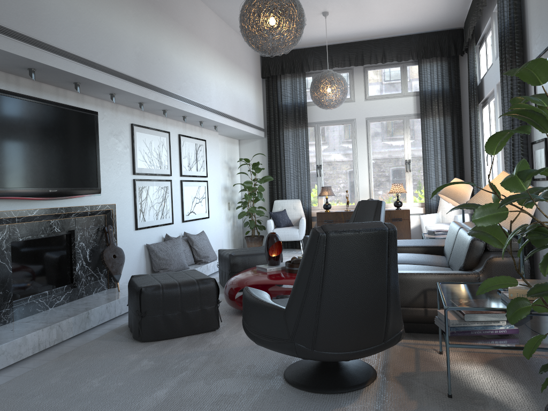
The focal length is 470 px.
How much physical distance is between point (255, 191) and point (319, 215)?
108 centimetres

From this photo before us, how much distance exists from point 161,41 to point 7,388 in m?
3.37

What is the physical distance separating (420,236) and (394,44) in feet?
9.90

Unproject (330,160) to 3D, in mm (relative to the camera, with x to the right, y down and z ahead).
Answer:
(940, -423, 7823)

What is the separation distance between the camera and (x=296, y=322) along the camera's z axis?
2.07 meters

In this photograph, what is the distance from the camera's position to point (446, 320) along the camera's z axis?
2136mm

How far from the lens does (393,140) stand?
24.8ft

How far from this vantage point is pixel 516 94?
4192 millimetres

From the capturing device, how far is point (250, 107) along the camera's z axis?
290 inches

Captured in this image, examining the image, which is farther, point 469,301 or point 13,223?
point 13,223

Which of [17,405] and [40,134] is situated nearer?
[17,405]

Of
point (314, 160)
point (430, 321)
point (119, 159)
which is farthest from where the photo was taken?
point (314, 160)

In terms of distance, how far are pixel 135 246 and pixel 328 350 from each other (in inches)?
124

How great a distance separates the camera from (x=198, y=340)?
316cm

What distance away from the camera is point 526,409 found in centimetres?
200

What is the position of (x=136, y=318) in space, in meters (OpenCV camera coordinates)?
(-0.92, 0.88, 3.18)

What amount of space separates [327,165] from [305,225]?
3.96 ft

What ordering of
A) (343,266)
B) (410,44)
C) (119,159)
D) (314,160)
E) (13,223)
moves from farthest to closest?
(314,160)
(410,44)
(119,159)
(13,223)
(343,266)

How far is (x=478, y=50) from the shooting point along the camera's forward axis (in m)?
6.84

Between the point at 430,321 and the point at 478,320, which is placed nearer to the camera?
the point at 478,320

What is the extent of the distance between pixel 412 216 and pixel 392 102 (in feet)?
6.01

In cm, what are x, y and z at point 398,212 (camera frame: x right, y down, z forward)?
(185, 38, 704)

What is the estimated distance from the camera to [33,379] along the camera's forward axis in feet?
8.47
